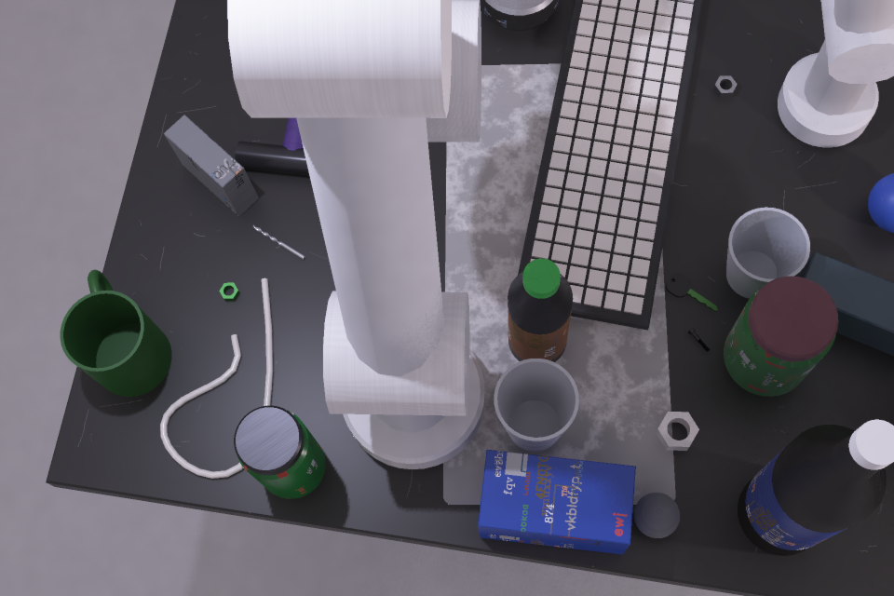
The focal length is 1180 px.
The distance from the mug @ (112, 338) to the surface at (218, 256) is 13 cm.
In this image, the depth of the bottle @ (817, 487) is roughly 84 cm.
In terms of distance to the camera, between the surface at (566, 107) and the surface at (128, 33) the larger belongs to the surface at (128, 33).
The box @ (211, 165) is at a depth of 111 cm.
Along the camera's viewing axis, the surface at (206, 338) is 113 cm out.
